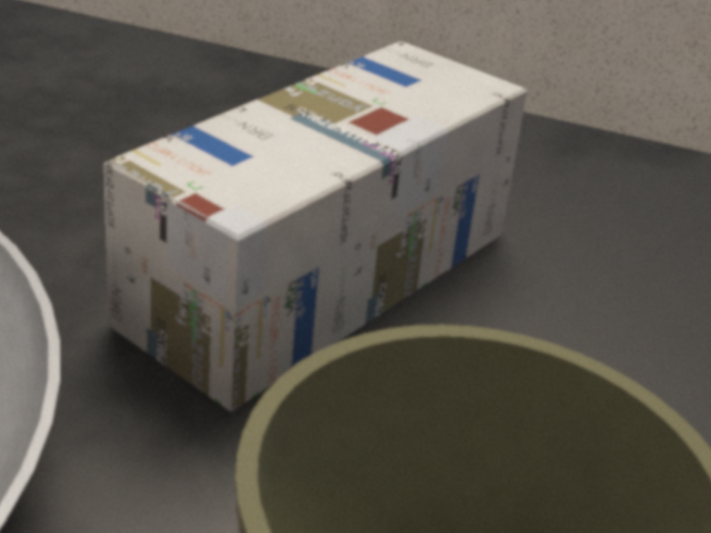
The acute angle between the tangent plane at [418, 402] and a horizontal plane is 77 deg.
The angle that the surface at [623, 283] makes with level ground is 0 deg.
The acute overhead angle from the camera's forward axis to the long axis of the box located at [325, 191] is 37 deg.
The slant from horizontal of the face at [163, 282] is 90 deg.
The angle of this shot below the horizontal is 34 deg.
